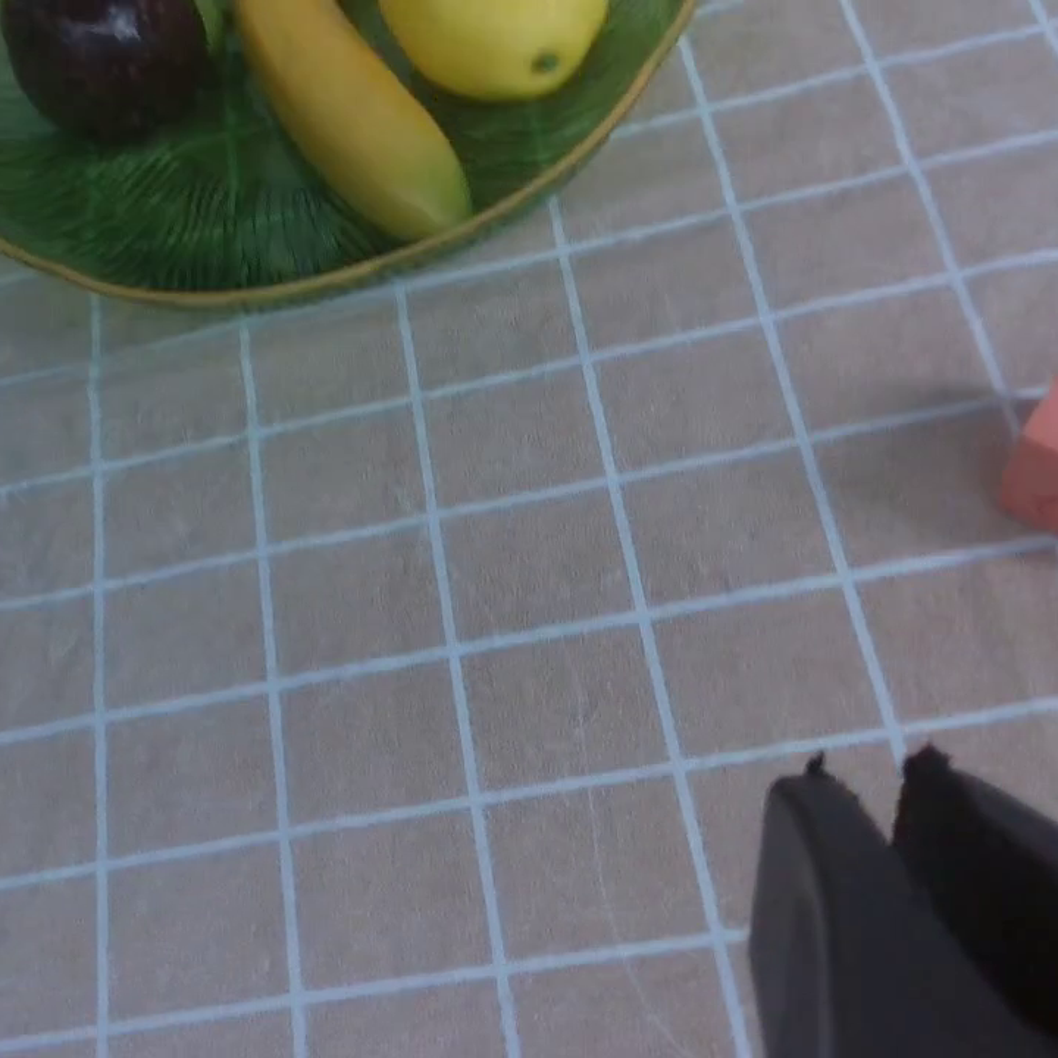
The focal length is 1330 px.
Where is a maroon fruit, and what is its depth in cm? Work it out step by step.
Position in the image: (115, 63)
Endpoints: (15, 71), (210, 71)
Span in pixels = 210 - 15 = 195 px
Actual span ~ 6.0 cm
Distance from the camera = focal length * actual span / span in pixels = 1330 * 6.0 / 195 = 40.9 cm
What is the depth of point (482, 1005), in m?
0.30
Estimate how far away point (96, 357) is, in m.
0.41
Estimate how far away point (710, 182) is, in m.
0.38
